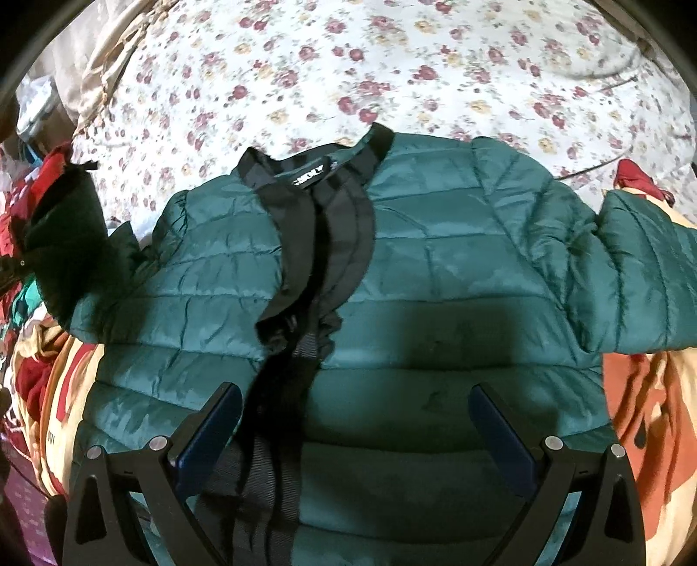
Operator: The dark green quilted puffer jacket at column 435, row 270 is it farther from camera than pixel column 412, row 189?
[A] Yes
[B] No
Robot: [B] No
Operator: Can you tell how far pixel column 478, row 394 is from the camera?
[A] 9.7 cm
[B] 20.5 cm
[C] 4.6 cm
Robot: [A] 9.7 cm
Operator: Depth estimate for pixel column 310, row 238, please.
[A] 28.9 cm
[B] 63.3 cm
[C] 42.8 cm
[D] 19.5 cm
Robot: [D] 19.5 cm
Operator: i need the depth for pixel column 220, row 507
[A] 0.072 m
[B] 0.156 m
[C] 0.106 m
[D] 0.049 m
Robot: [C] 0.106 m
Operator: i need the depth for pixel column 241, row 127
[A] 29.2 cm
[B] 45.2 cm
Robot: [A] 29.2 cm
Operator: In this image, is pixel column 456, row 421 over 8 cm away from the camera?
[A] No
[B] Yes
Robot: [B] Yes
